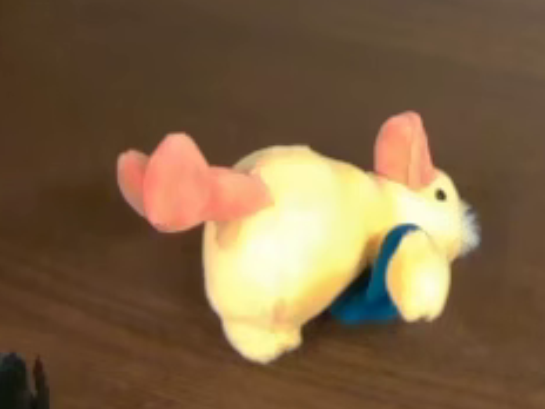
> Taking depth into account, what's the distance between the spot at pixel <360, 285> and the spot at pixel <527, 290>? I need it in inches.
approx. 3.1 in
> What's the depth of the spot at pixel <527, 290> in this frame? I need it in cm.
approx. 32.8 cm
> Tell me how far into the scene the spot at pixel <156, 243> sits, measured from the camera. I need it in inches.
approx. 14.2 in
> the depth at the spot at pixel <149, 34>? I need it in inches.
approx. 20.2 in
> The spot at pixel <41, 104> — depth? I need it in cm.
approx. 44.9 cm
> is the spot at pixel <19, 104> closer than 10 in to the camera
no
